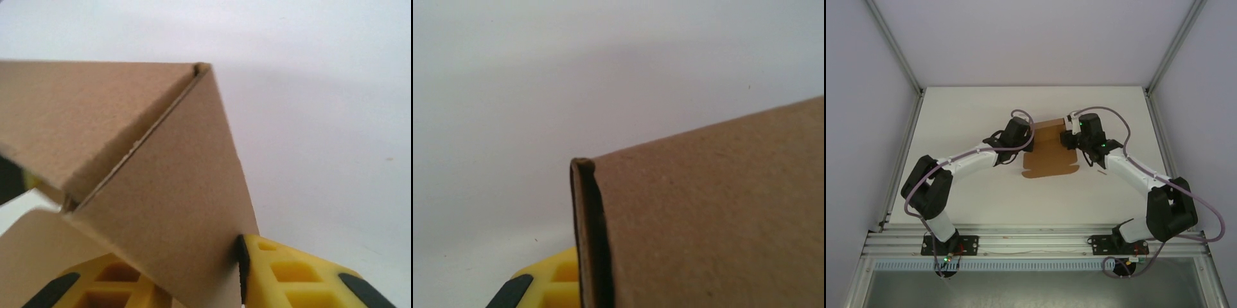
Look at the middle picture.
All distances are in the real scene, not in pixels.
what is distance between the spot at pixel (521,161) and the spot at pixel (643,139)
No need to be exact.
roughly 112 millimetres
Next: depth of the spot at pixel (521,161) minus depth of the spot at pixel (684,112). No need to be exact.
roughly -53 millimetres
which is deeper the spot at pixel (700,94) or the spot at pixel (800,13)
the spot at pixel (800,13)
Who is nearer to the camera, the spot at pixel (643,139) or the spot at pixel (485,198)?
the spot at pixel (485,198)
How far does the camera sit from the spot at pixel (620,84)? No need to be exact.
roughly 259 millimetres
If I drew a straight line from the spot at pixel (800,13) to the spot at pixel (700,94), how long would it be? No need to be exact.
roughly 250 millimetres
